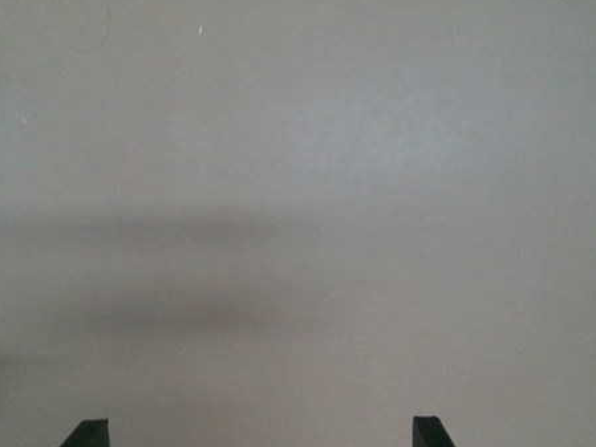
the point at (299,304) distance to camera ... 54.7 cm
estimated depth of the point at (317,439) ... 56.3 cm
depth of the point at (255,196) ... 53.5 cm
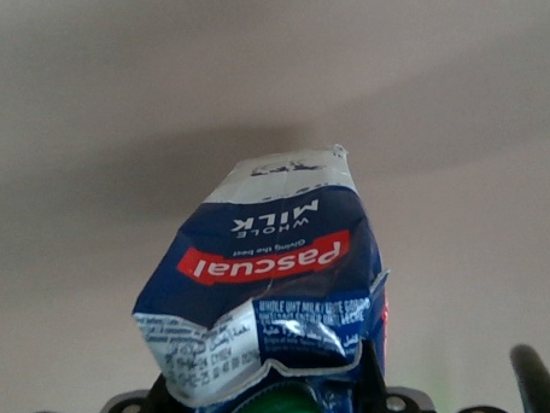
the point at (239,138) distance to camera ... 39.4 cm
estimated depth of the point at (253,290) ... 13.5 cm
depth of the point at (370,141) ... 39.2 cm
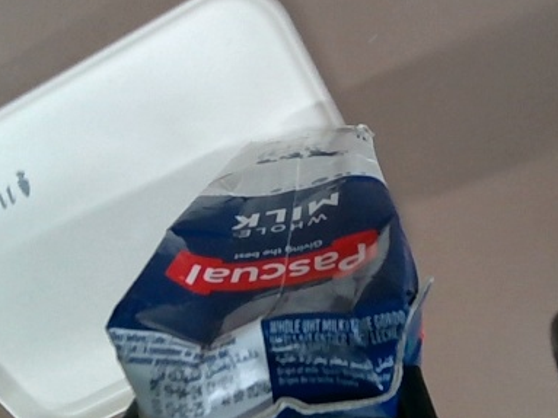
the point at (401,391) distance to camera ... 13.6 cm
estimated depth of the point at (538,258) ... 39.2 cm
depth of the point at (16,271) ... 38.4 cm
